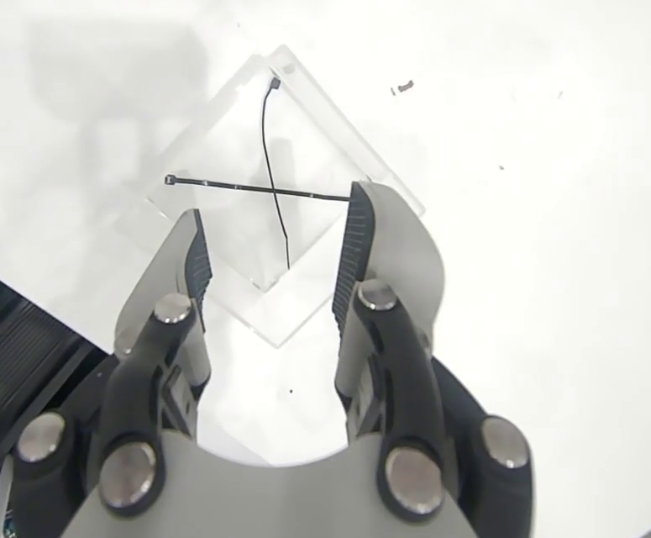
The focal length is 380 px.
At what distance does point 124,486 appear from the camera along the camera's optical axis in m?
0.057

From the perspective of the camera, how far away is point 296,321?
0.229m

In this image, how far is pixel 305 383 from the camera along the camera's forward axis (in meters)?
0.252

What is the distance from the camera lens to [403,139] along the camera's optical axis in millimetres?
197

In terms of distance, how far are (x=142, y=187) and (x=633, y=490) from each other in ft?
1.626

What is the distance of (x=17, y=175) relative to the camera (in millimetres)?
147

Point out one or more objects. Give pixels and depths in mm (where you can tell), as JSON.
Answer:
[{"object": "small black scrap", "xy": [401, 87], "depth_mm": 184}, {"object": "clear square plate", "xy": [326, 133]}]

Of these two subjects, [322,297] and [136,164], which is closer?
[136,164]

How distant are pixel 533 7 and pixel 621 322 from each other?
231mm

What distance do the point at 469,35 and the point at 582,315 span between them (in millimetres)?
212

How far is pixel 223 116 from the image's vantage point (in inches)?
6.43

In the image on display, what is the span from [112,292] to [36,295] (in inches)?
1.43

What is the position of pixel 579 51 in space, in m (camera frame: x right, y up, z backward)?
(0.133, 0.117, -0.204)

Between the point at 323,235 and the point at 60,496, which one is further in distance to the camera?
the point at 323,235

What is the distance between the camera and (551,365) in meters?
0.310

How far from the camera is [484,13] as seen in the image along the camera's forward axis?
179mm

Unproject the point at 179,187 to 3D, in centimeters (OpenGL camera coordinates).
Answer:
(-7.3, 4.0, -17.2)

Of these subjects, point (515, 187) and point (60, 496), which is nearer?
point (60, 496)
